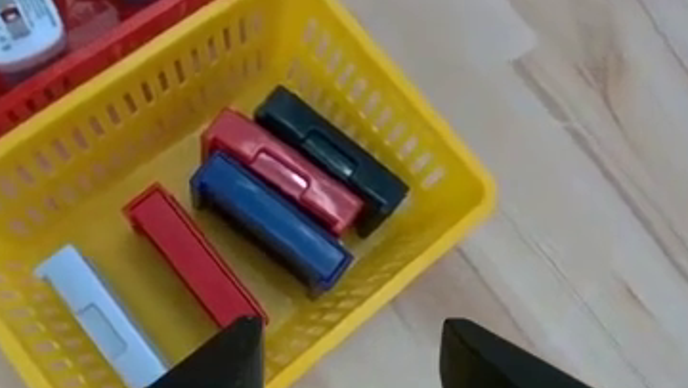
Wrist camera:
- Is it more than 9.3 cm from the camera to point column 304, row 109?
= Yes.
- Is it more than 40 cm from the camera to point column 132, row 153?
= No.
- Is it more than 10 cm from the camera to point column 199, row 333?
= Yes.
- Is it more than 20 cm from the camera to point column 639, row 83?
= Yes.
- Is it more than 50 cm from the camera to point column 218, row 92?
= No.
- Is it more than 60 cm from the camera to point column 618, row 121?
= No.
